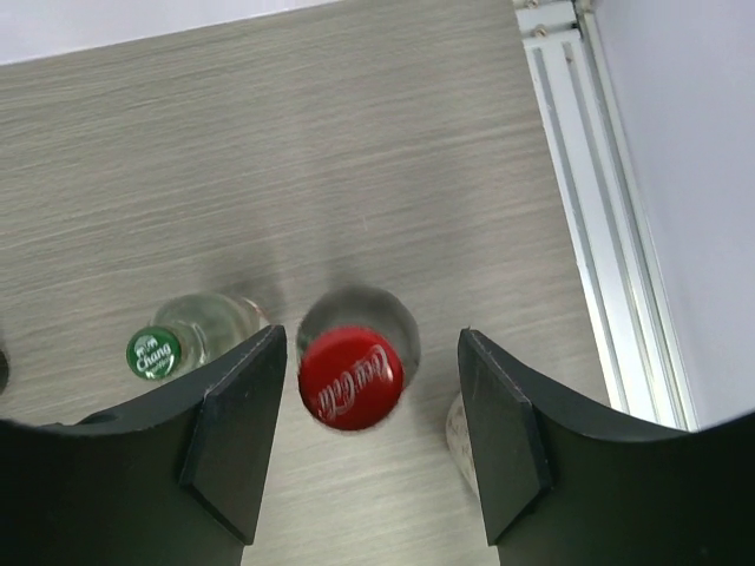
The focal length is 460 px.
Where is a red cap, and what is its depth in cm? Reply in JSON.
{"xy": [349, 370], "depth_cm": 11.8}
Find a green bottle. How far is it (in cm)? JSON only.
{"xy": [197, 327], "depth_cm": 25.5}
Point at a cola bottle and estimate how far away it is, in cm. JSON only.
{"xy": [358, 336], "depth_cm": 12.1}
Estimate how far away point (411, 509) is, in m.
0.391
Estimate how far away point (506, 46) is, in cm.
41.8
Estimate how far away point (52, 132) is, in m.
0.397
